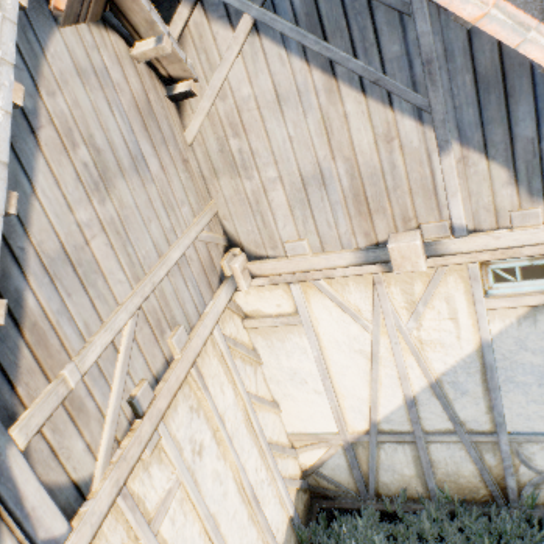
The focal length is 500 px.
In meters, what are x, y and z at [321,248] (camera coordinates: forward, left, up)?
(3.86, -0.39, 0.20)

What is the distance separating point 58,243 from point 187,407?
67.3 inches

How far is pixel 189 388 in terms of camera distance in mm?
3738

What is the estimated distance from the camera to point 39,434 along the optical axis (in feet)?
7.55

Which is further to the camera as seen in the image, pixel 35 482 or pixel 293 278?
pixel 293 278

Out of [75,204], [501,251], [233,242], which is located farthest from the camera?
[233,242]

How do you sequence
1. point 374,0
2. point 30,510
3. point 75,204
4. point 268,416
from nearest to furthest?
point 30,510 → point 75,204 → point 374,0 → point 268,416

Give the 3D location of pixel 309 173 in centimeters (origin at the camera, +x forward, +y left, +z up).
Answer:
(354, -28, 73)

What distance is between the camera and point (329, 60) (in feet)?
9.98

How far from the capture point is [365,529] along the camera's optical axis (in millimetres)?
5231

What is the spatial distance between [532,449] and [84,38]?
4.74 meters

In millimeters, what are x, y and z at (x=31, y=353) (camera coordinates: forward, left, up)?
(2282, 1046, -337)

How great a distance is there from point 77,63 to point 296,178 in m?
1.64

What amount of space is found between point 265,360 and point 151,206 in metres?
2.18

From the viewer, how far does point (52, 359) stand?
238 centimetres

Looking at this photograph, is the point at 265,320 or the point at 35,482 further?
the point at 265,320

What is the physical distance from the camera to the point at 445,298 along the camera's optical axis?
154 inches

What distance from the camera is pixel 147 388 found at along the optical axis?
9.60 ft

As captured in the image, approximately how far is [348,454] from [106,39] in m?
4.27

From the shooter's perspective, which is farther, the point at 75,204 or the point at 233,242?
the point at 233,242

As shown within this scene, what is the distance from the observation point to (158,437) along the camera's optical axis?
129 inches

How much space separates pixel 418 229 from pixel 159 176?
184 cm

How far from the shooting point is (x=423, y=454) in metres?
4.87
